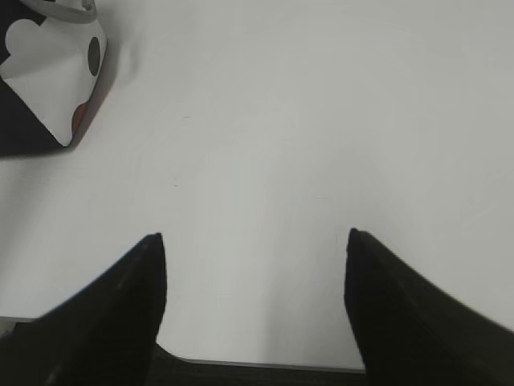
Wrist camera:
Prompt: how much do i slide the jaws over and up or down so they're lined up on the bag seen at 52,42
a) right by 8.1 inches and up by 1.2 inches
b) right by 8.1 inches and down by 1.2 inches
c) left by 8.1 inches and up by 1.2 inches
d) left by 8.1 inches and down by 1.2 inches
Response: c) left by 8.1 inches and up by 1.2 inches

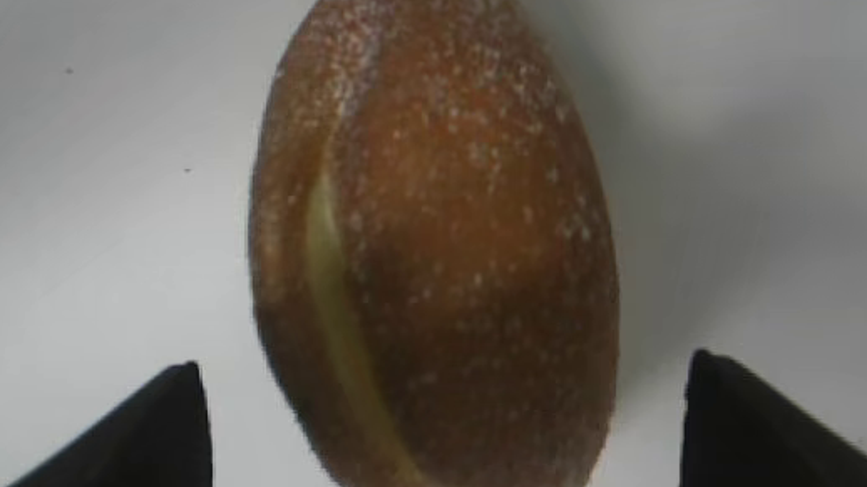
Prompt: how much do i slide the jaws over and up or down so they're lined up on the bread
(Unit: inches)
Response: Left by 0.0 inches and up by 0.6 inches.

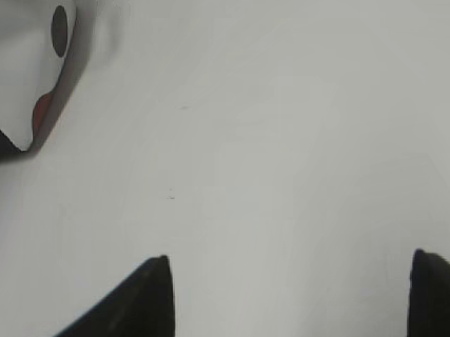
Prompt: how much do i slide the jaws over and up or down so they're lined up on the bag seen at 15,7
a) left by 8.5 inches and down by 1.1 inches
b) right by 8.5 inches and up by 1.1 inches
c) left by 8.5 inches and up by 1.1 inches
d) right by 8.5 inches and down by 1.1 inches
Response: c) left by 8.5 inches and up by 1.1 inches

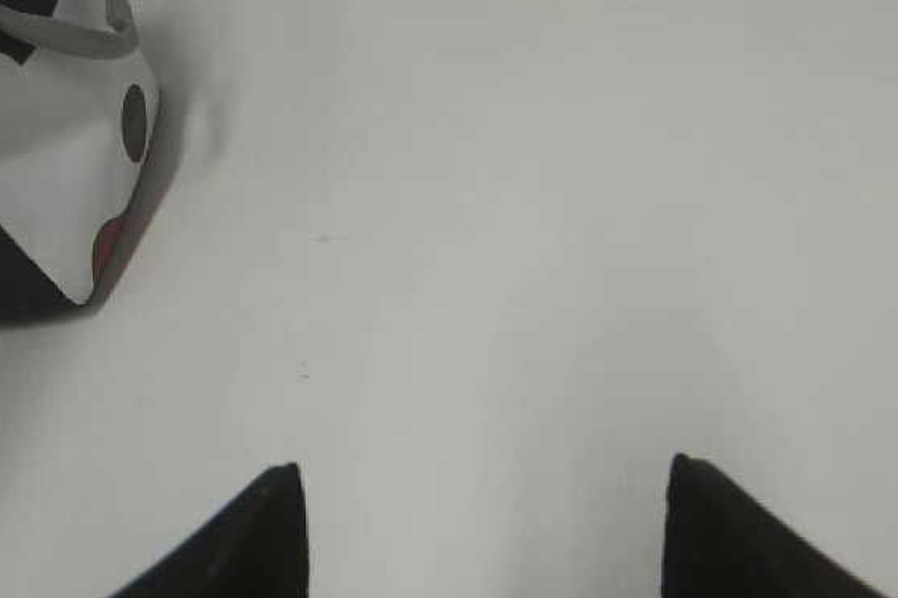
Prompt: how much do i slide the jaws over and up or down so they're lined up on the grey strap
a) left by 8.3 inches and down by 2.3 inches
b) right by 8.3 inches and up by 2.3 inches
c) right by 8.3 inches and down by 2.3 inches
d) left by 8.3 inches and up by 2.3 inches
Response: d) left by 8.3 inches and up by 2.3 inches

